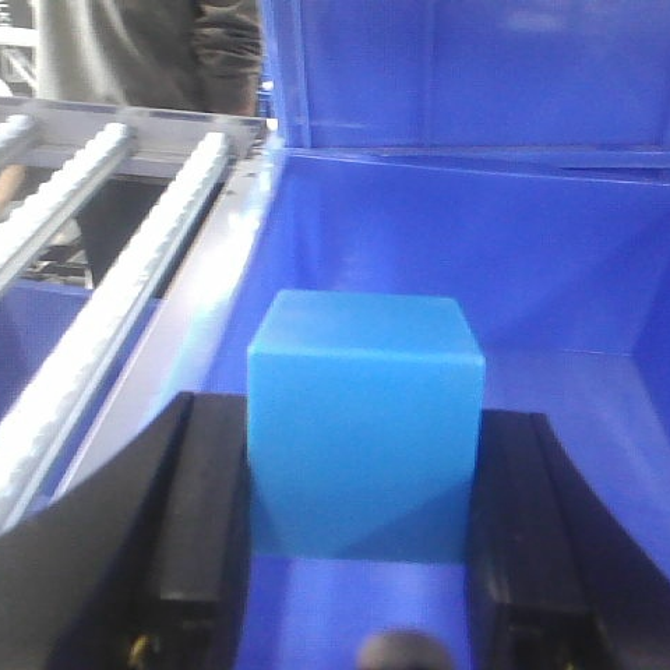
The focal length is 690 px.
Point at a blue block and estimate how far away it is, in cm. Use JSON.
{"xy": [366, 390], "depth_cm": 9.8}
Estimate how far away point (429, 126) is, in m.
0.56
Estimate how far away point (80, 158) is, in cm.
94.8
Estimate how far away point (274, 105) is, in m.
0.56
